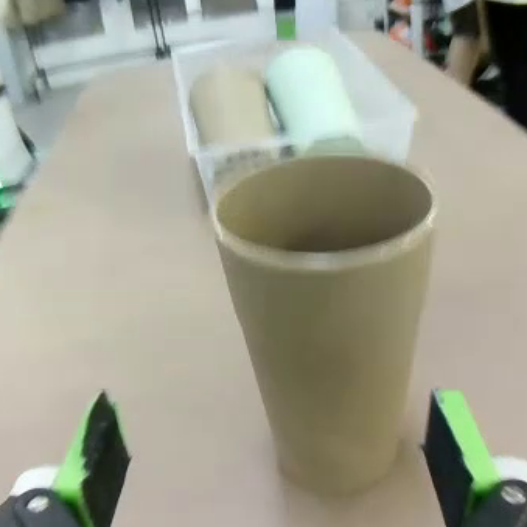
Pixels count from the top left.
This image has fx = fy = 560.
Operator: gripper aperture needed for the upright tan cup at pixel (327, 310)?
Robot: About 7.1 cm across.
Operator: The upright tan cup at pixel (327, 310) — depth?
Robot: The depth is 18.5 cm.
